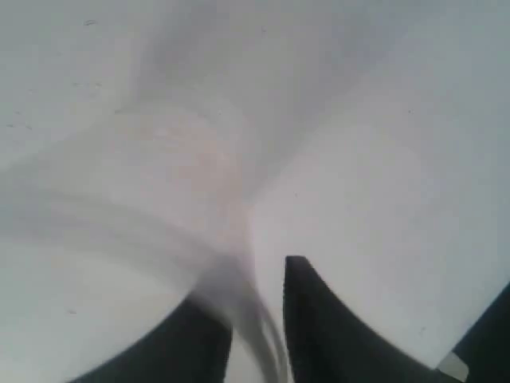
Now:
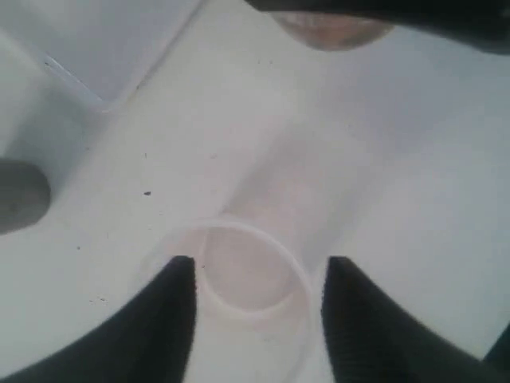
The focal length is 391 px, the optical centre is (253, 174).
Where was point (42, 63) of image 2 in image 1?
out of view
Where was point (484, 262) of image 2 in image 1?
[509, 178]
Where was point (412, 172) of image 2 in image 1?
[418, 44]
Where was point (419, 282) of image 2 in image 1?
[416, 211]
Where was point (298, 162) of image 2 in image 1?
[234, 32]
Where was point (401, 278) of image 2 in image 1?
[390, 207]
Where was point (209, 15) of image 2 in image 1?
out of view
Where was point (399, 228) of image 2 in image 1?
[392, 135]
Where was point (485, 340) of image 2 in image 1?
[498, 280]
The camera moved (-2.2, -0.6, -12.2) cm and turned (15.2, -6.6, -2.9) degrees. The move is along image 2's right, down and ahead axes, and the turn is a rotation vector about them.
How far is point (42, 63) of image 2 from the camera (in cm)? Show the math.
Match in image 1: out of view, so can't triangulate
Depth ≈ 36.1 cm
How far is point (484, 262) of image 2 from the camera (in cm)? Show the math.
Match in image 1: (509, 178)
Lens distortion: small
Without the rotation = (509, 178) rotated by (-15.2, 6.6, 2.9) degrees = (590, 306)
Disparity in x = 590 - 484 = 106 px
Pixels from centre = 590 - 253 = 337 px
Depth = (focal length × move right - pixels from centre × move ahead) / disparity = (391 × (-2.2) - 337 × (-12.2)) / 106 = (-860.2 - (-4111.4)) / 106 = 3251.2 / 106 = 30.7 cm
